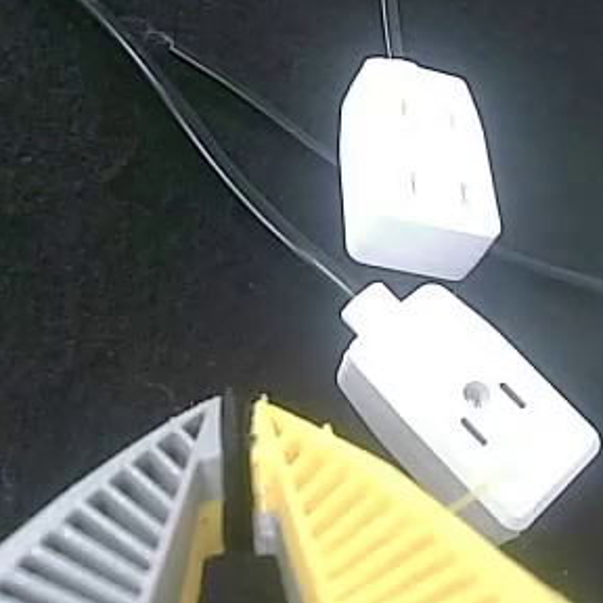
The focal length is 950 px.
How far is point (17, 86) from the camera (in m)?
0.20
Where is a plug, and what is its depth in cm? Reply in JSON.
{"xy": [484, 434], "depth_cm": 18.1}
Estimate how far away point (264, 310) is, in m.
0.20
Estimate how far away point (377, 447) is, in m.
0.19
